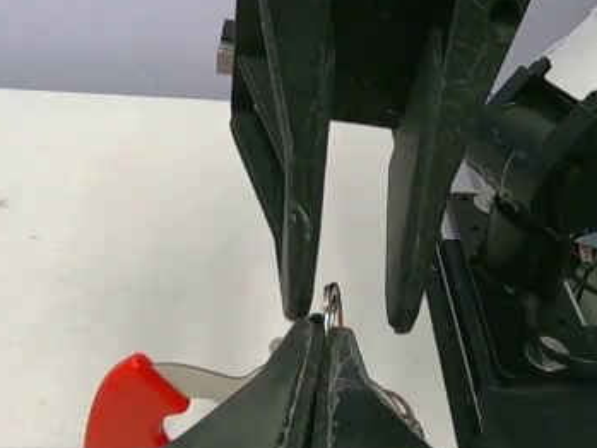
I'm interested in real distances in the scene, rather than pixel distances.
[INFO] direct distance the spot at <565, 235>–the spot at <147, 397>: 31.6 cm
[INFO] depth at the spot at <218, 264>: 48.6 cm
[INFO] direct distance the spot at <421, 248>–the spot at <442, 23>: 5.6 cm
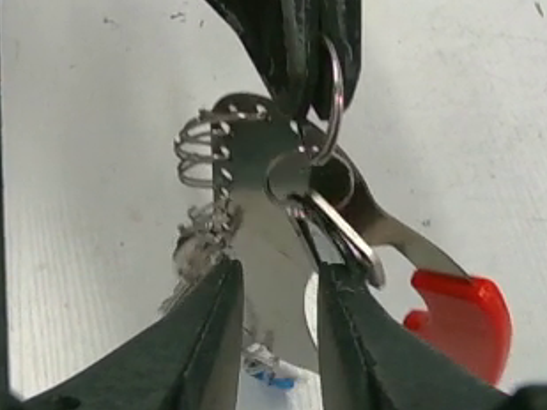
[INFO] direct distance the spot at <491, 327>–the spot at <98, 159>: 26.9 cm
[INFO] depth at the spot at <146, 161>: 39.0 cm
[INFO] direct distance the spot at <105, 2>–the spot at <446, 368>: 40.4 cm
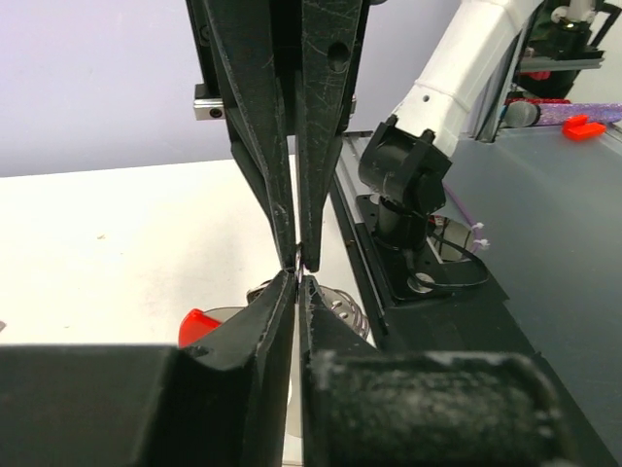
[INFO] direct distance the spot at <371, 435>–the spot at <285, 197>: 12.0 cm
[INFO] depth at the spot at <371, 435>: 2.9 cm
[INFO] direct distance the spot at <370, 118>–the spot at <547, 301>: 43.5 cm
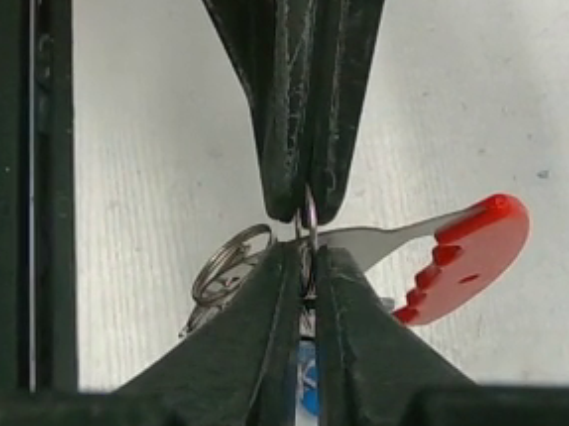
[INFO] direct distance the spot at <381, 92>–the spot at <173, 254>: 12.8 cm
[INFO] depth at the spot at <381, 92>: 38.3 cm
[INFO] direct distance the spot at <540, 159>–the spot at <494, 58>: 5.8 cm
